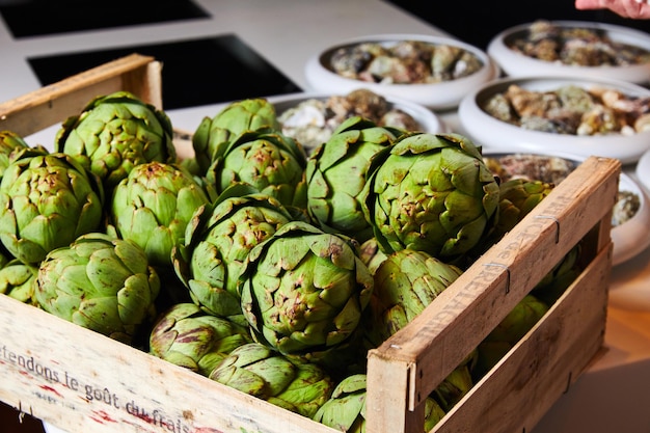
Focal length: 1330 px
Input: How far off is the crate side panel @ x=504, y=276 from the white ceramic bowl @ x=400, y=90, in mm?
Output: 754 millimetres
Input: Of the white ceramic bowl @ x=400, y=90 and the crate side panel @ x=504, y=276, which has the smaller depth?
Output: the crate side panel
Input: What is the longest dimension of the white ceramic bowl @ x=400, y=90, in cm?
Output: 25.0 centimetres
